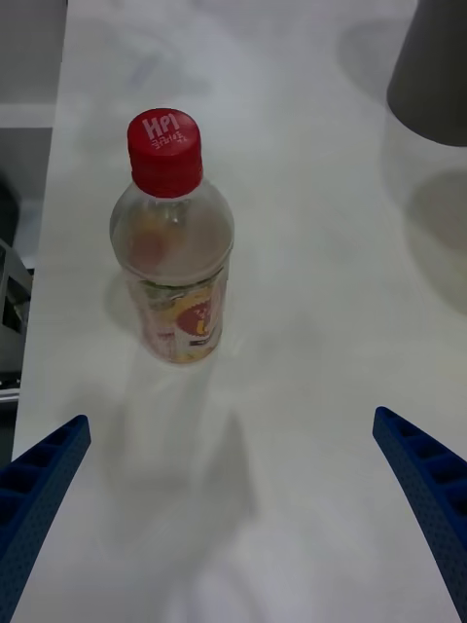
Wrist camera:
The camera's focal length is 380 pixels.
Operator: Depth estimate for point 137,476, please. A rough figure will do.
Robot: About 28 centimetres
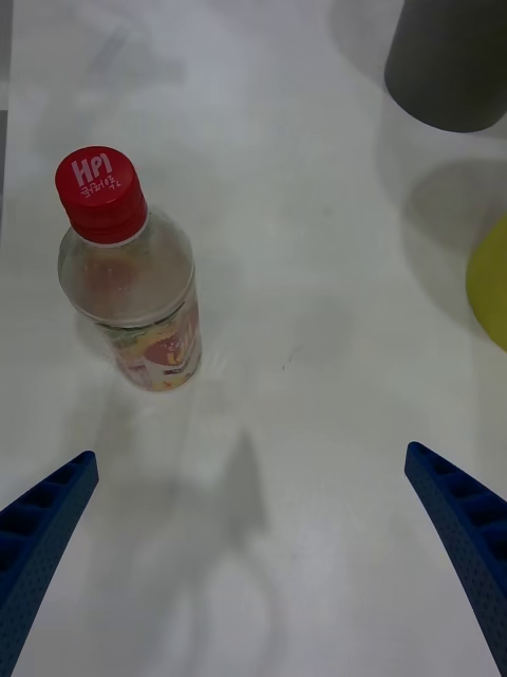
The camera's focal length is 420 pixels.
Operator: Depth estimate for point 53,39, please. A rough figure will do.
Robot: About 46 centimetres
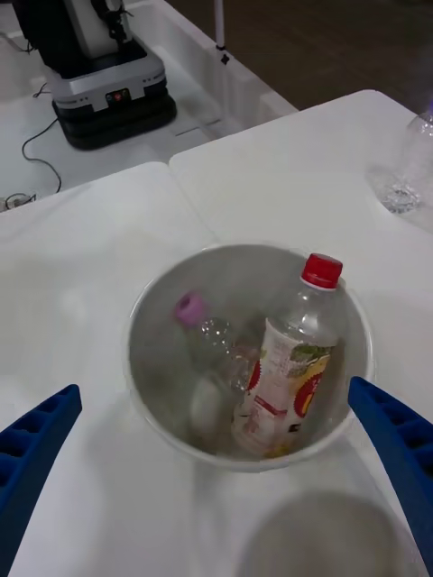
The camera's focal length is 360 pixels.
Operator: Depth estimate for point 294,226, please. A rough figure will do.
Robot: About 67 centimetres
